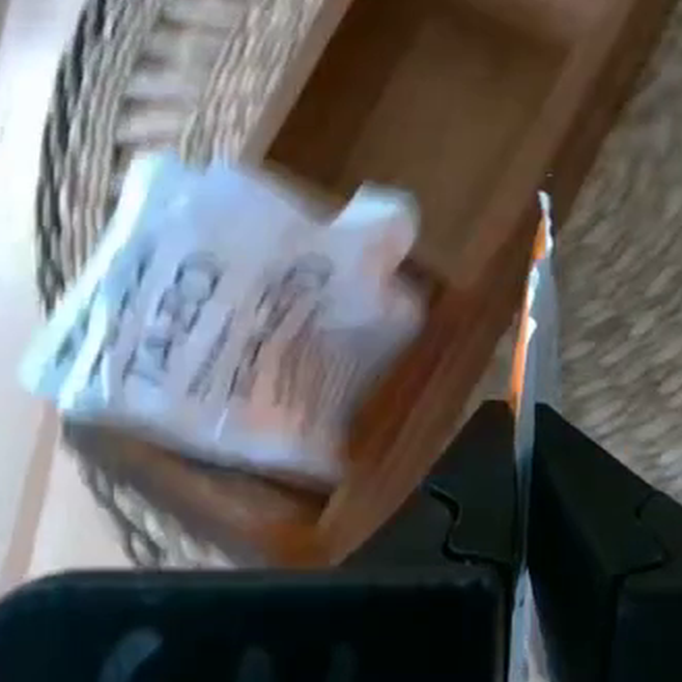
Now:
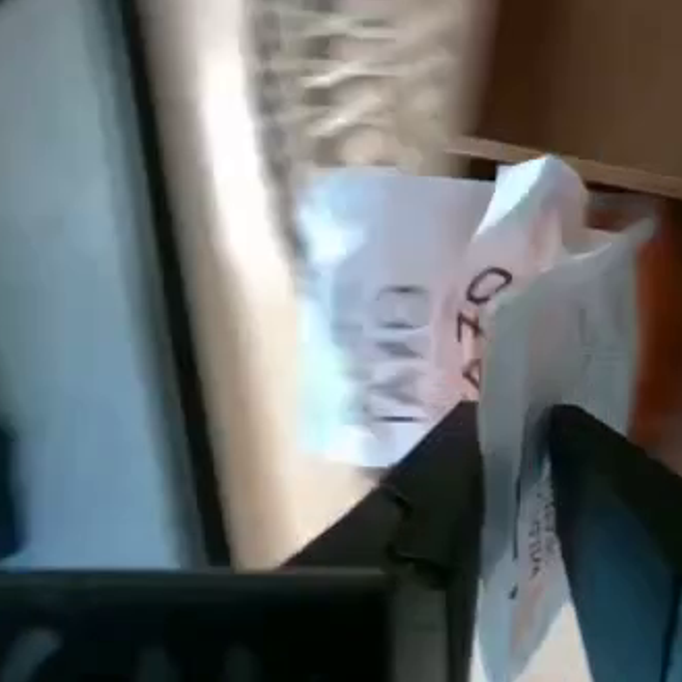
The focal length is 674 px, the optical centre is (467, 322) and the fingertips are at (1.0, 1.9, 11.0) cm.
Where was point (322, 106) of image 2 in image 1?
[124, 114]
